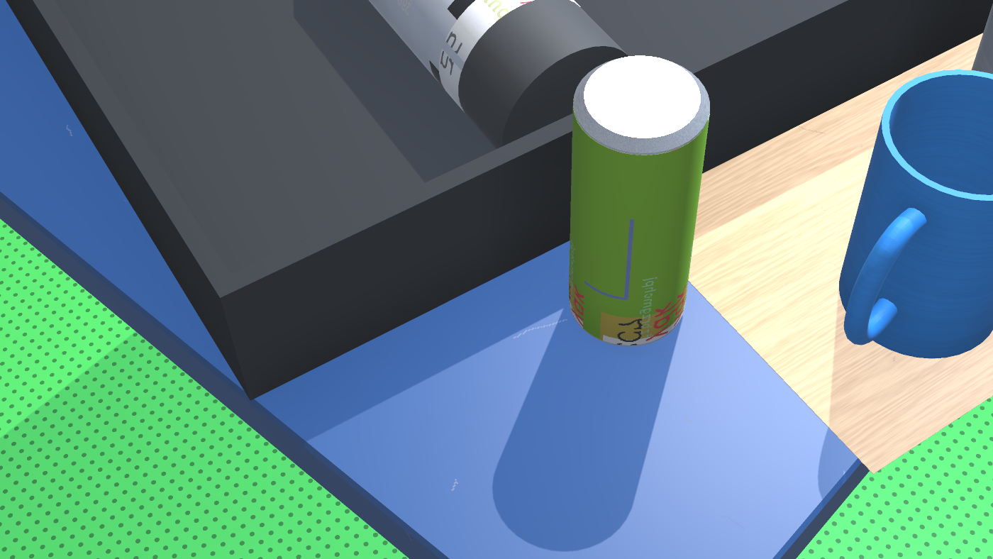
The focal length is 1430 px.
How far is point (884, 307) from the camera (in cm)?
61.6
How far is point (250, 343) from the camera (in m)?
0.60
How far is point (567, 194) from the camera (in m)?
0.66
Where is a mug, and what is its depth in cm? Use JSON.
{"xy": [925, 222], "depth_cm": 57.1}
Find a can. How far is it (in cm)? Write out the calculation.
Position in the image: (635, 196)
Endpoints: (571, 197), (697, 204)
Apparent span = sqrt((697 - 571)^2 + (204 - 197)^2) = 126 px
True span ≈ 5.1 cm
Distance from the camera = focal length * true span / apparent span = 1430 * 5.1 / 126 = 57.9 cm
